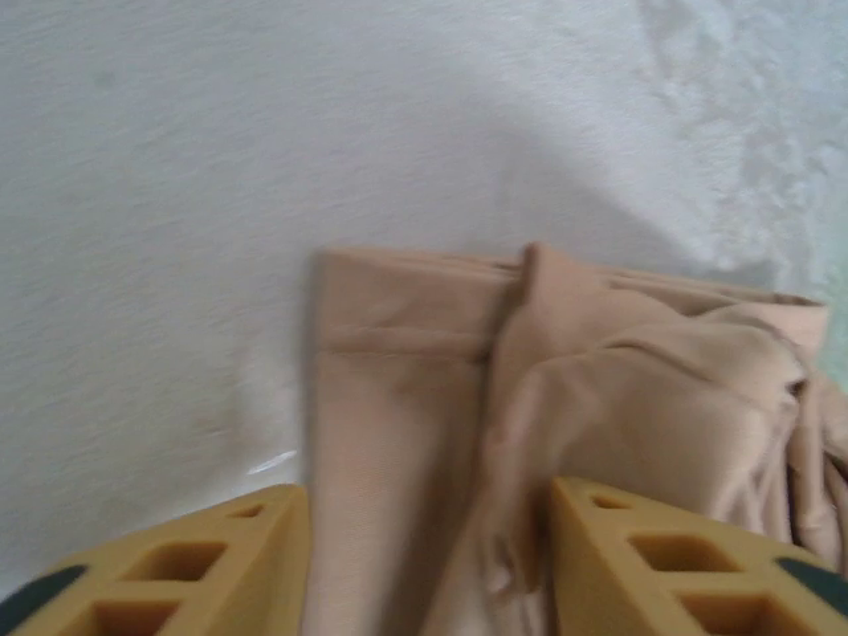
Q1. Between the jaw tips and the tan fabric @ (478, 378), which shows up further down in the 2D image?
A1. The jaw tips.

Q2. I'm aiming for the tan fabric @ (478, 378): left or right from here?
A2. Right.

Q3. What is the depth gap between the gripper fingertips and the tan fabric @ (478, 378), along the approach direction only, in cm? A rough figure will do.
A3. 3 cm.

